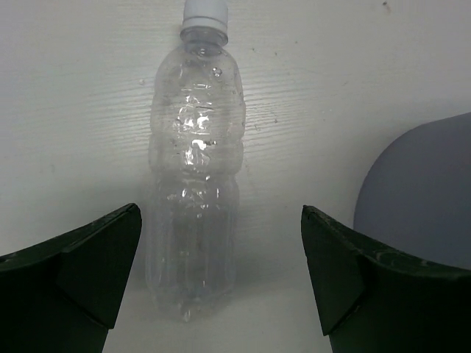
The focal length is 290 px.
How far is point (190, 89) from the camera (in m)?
0.194
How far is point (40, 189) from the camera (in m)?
0.215
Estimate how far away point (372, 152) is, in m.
0.256
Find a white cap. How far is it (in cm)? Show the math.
Location: (205, 13)
Edges: (184, 12), (227, 17)
Apparent span = sqrt((227 - 184)^2 + (17 - 12)^2) = 43 px
True span: about 2.8 cm
Depth = focal length * true span / apparent span = 290 * 2.8 / 43 = 18.9 cm
